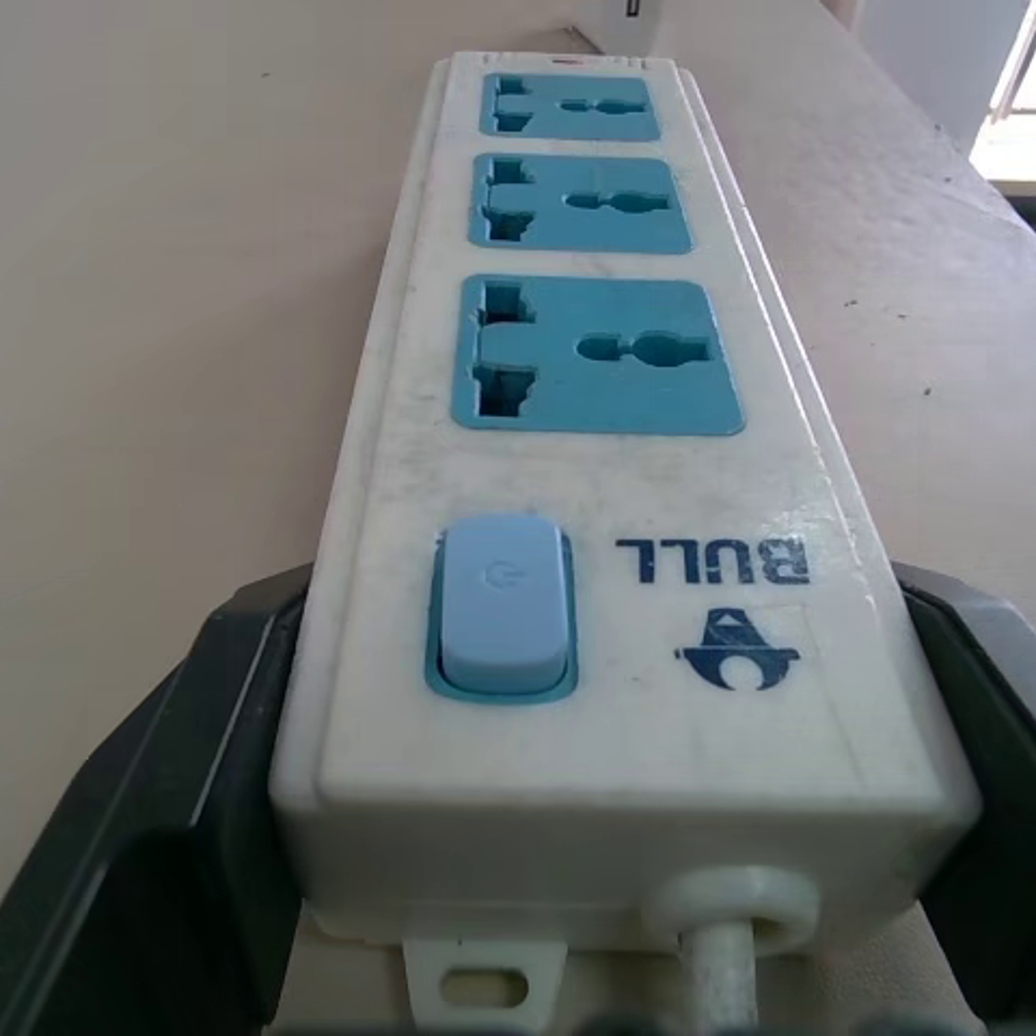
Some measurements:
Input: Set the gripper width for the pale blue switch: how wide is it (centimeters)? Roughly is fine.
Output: 1 centimetre
